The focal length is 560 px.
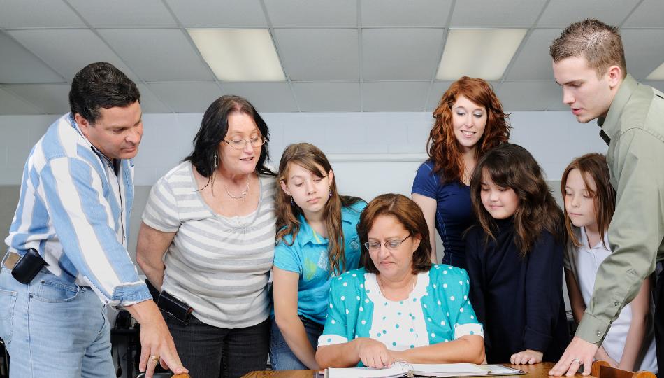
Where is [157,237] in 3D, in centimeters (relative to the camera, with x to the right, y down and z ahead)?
(-59, 16, 187)

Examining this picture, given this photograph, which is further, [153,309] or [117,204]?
[117,204]

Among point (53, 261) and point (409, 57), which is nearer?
point (53, 261)

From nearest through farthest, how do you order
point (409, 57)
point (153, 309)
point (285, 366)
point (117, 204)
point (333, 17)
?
point (153, 309) < point (117, 204) < point (285, 366) < point (333, 17) < point (409, 57)

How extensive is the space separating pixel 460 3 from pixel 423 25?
33 cm

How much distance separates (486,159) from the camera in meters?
1.80

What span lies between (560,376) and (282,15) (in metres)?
2.93

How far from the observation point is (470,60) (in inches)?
172

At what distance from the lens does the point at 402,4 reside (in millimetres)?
3438

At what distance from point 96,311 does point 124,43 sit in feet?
9.39

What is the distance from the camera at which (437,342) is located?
1.56 m

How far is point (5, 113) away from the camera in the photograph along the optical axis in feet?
18.8

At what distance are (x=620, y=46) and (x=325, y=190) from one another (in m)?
0.93

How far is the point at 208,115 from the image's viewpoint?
1.82 metres

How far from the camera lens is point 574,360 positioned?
1246 millimetres

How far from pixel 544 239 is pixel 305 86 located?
3507 mm

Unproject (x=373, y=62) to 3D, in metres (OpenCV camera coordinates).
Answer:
(0.32, -0.99, 4.35)

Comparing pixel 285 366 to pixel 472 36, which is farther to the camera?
pixel 472 36

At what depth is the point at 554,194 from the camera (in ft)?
18.7

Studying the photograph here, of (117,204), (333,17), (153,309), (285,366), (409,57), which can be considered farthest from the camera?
(409,57)

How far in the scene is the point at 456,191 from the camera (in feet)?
6.39

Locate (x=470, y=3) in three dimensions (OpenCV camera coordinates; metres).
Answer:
(0.86, -1.15, 3.45)

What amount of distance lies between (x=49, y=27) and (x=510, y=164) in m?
3.32
